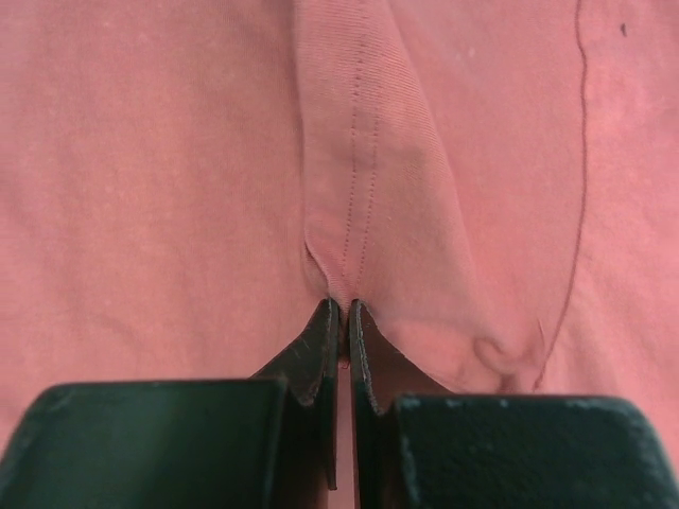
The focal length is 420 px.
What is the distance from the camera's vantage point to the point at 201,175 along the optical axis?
16.1 centimetres

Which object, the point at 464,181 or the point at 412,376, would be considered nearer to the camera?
the point at 412,376

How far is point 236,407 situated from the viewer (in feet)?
0.11

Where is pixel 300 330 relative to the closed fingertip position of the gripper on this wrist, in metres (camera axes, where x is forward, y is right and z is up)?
(0.010, -0.017, -0.009)

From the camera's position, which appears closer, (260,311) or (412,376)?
(412,376)

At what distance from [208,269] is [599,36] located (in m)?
0.18

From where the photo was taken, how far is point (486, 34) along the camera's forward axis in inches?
6.53

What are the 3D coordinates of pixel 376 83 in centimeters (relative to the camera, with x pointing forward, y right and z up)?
(13.7, 0.9, 5.9)

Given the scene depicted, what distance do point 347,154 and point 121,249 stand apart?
94mm

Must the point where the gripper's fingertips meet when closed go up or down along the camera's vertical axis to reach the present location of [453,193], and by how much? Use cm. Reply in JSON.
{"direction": "up", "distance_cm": 4.2}

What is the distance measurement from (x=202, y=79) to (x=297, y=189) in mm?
58

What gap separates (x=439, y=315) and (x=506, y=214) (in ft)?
0.16

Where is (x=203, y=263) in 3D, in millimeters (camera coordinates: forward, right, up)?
(160, -56, -1)

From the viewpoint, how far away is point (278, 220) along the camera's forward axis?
0.16m

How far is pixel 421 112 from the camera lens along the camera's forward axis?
0.14m

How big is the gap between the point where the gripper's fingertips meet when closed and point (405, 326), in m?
0.03

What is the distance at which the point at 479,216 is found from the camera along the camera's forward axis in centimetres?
16.2

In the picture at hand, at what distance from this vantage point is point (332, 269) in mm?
151

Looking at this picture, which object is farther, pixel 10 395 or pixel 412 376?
pixel 10 395

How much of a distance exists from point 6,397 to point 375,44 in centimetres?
18.5

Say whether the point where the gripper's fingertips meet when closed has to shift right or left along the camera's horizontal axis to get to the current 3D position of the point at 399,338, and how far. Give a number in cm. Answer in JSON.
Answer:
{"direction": "right", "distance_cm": 2.1}

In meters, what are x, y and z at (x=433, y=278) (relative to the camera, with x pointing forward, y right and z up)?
(0.150, 0.031, -0.006)

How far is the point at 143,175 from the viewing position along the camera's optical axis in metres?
0.16

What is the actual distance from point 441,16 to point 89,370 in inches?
7.68

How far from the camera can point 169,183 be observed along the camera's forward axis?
0.16m
